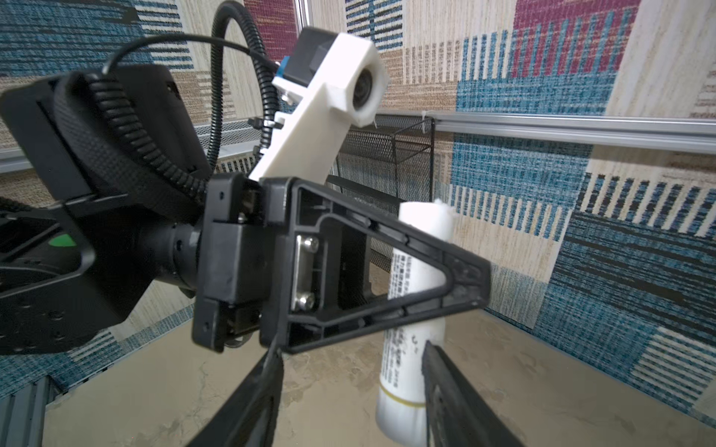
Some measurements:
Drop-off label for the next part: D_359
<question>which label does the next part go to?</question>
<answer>The next part goes to D_359.</answer>
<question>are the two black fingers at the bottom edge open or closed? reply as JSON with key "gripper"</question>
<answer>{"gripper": "open"}</answer>
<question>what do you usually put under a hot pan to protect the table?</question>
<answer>a trivet</answer>
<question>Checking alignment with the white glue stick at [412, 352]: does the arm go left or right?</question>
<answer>right</answer>
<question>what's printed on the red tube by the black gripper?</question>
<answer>The tube is white, not red</answer>
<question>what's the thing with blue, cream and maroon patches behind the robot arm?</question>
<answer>a patterned backdrop</answer>
